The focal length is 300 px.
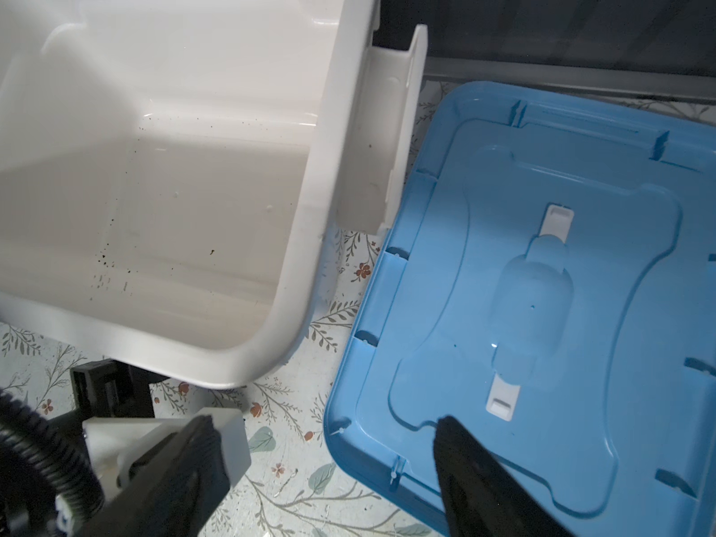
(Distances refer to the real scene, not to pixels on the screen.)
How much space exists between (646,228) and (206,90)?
39.7cm

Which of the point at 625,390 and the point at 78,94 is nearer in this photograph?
the point at 625,390

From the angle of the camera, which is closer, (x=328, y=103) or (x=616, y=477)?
(x=328, y=103)

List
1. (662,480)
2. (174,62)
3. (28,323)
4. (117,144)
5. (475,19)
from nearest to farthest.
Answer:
(28,323)
(662,480)
(174,62)
(475,19)
(117,144)

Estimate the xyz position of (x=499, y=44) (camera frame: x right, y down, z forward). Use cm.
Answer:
(13.8, -20.8, 31.1)

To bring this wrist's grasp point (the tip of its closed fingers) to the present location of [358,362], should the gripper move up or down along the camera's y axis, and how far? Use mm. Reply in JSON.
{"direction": "down", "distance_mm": 27}

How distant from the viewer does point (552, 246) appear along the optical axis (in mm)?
262

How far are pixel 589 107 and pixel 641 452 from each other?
245 mm

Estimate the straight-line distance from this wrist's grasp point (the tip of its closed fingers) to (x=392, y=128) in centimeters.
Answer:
13.1

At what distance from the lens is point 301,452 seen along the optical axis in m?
0.257

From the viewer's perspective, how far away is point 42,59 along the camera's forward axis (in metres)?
0.235

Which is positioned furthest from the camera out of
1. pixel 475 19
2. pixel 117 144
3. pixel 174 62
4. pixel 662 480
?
pixel 117 144

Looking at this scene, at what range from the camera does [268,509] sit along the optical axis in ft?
0.826

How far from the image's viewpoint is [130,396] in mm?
175

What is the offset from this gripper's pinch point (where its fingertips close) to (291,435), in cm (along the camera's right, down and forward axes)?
(-4.7, 8.8, 16.6)

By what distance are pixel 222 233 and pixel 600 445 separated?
1.144ft

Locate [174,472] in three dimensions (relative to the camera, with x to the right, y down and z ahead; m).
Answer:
(-0.044, 0.046, 0.069)

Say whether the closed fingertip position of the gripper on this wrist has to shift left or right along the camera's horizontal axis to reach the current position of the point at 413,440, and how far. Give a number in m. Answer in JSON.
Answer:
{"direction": "right", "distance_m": 0.054}

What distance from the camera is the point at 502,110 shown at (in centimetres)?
28.6

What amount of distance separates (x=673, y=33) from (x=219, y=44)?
37.5 centimetres

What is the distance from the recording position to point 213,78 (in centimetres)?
26.5

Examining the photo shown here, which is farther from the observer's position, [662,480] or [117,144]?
[117,144]

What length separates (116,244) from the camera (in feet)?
1.004

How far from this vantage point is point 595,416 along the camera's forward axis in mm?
239

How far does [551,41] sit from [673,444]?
0.319m

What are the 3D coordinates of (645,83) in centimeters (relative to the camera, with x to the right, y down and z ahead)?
(25.6, -15.6, 30.0)

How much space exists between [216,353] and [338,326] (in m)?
0.172
